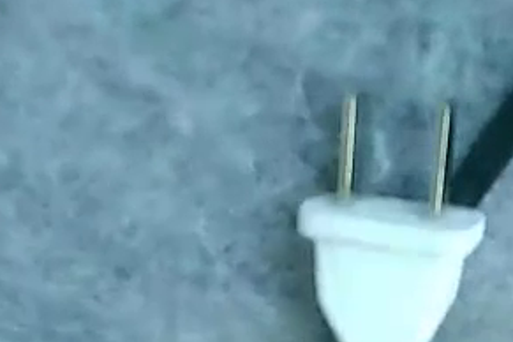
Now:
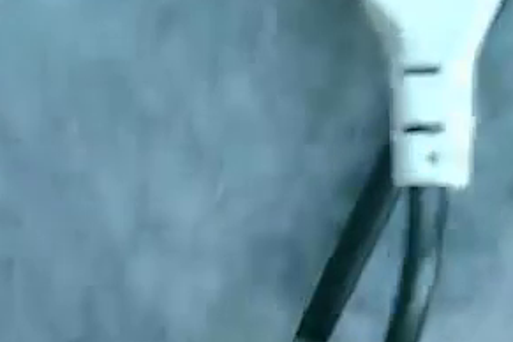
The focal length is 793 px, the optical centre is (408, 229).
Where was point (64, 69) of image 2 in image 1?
[32, 317]
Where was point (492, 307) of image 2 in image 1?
out of view
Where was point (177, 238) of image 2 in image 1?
out of view
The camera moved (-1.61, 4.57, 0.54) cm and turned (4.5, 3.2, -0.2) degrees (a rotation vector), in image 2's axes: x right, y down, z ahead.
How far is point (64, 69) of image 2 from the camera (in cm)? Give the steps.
Same point in image 1: (32, 317)
Lens distortion: small
Without the rotation = (32, 317) rotated by (-4.5, -3.2, 0.2) degrees = (-29, 383)
Disparity in y = 383 - 69 = 314 px
Pixels from centre = 383 - 229 = 154 px
Depth = (focal length · move down - pixels from centre · move ahead) / disparity = (793 · 4.57 - 154 · 0.54) / 314 = (3624.01 - 83.16) / 314 = 3540.85 / 314 = 11.3 cm
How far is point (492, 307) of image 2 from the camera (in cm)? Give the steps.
Same point in image 1: out of view, so can't triangulate
Estimated depth ≈ 12.9 cm
